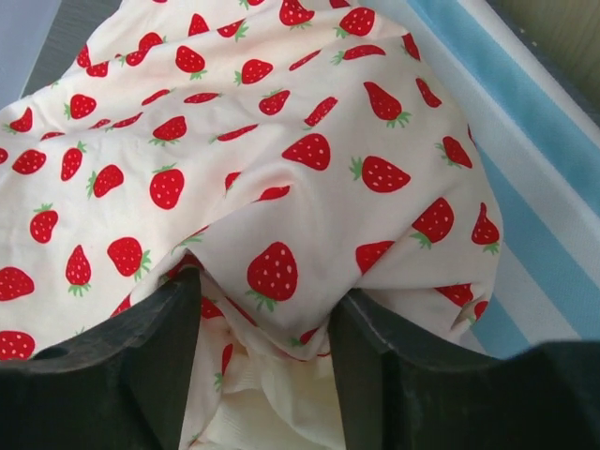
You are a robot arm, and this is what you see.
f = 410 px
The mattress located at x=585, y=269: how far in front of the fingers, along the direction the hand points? 1.1 inches
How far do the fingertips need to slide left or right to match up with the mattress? 6.2 inches to the right
